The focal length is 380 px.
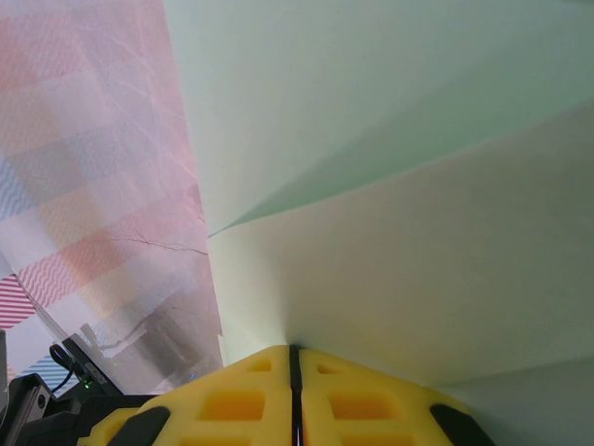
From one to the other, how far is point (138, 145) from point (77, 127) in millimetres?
37

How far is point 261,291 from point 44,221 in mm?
197

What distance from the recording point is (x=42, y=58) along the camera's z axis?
4.24 inches

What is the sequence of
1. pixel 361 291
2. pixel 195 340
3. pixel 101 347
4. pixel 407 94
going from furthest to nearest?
1. pixel 101 347
2. pixel 195 340
3. pixel 361 291
4. pixel 407 94

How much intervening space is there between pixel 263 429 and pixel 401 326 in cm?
2.8

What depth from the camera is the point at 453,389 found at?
0.065 metres

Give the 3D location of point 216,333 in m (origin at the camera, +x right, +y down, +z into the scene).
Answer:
(-0.026, 0.036, 0.123)

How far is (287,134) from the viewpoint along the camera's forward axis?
0.062m

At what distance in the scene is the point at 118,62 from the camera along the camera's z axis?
8.1cm

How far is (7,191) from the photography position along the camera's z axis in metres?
0.264

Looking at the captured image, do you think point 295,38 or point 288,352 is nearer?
point 295,38

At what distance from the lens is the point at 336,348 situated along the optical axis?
0.082 metres

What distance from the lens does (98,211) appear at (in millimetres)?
143

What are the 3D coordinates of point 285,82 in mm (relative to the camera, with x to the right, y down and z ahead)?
(-2, -21, 56)

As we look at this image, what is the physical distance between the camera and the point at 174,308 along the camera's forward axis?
0.140 m

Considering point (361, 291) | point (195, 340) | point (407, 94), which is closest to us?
point (407, 94)

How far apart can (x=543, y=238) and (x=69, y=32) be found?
0.106m

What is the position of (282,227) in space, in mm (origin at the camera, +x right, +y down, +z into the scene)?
(-3, 1, 76)

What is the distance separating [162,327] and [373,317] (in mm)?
122

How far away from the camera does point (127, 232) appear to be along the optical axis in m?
0.133

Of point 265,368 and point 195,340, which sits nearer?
point 265,368
